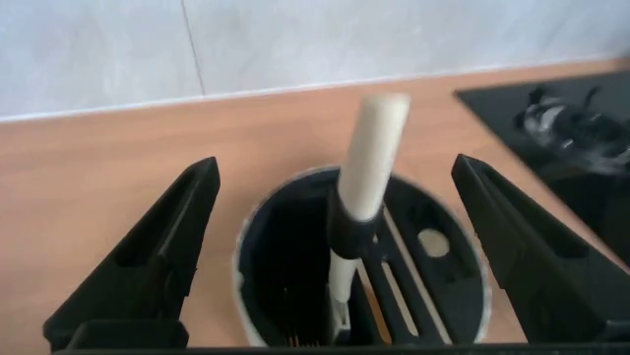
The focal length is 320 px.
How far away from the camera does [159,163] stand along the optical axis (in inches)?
19.48

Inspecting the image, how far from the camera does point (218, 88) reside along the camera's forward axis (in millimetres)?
603

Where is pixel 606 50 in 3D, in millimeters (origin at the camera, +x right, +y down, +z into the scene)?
(671, -293, 733)

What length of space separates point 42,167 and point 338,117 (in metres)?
0.47

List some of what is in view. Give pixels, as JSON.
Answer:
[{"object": "handle", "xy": [372, 148]}]

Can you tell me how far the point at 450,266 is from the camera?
18.4 centimetres

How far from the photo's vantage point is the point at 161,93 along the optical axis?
58.4 cm

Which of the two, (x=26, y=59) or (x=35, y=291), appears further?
(x=26, y=59)

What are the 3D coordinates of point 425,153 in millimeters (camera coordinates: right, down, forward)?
(159, -36, 464)

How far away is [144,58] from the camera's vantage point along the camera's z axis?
529 mm

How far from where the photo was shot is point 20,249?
0.38 meters

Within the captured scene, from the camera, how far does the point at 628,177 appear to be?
1.425ft

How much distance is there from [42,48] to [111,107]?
128 millimetres

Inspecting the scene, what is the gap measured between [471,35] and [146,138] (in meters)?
0.64

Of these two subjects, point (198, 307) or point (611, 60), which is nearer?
point (198, 307)

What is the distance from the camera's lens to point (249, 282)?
17.5cm

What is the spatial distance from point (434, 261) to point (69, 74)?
0.62 m
